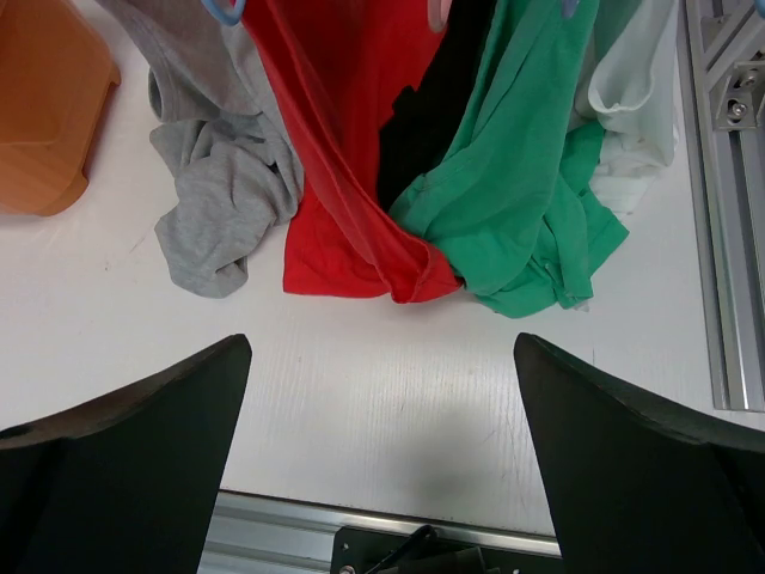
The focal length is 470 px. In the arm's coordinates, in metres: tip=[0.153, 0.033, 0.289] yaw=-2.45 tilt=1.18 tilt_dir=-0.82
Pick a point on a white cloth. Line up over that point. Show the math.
White cloth: at (628, 108)
Going straight down, the gripper lands at: (425, 403)
Error right in the image ~ 0.152 m
Error up in the image ~ 0.186 m
Image right, in the arm's axes = (cos(yaw), sin(yaw)) = (cos(-2.45), sin(-2.45)) = (-0.770, -0.638)
Image up, in the arm's axes = (-sin(yaw), cos(yaw)) = (0.638, -0.770)
Move = error right * image right + error up * image up = 0.152 * (-0.770, -0.638) + 0.186 * (0.638, -0.770) = (0.002, -0.240) m
Target = tip + move = (0.153, 0.033) + (0.002, -0.240) = (0.155, -0.207) m
Length of the move = sqrt(0.002**2 + (-0.240)**2) = 0.240 m
Lined up before the move (within 0.02 m)? 0.240 >= 0.02, so no
